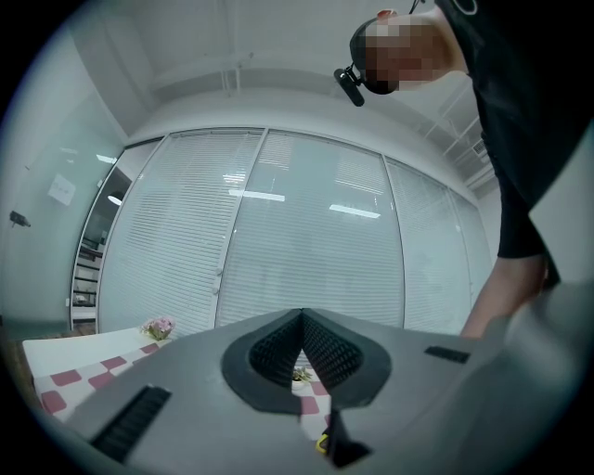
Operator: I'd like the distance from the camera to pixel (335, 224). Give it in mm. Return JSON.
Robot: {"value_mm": 819}
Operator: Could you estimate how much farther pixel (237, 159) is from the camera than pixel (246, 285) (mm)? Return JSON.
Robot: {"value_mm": 255}
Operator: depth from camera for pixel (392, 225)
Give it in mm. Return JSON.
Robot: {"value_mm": 873}
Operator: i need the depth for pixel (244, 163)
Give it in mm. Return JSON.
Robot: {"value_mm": 905}
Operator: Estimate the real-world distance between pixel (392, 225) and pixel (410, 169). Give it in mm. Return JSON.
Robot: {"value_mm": 831}
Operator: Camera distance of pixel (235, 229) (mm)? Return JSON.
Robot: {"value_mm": 741}
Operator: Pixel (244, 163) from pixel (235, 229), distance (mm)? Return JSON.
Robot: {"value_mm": 517}
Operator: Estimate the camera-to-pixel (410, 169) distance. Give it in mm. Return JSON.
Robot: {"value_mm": 1126}
